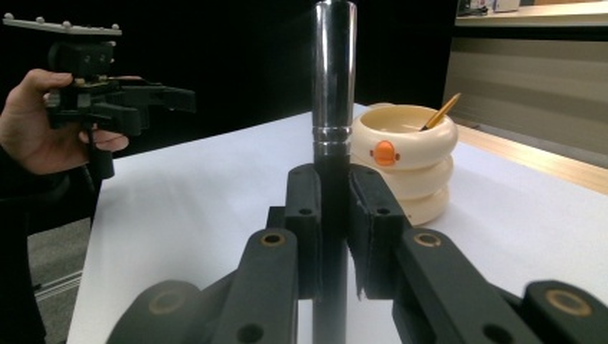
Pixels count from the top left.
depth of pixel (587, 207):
0.303 m
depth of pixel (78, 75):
0.303 m
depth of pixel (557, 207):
0.308 m
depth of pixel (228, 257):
0.297 m
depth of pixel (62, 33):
0.291 m
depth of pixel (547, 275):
0.239 m
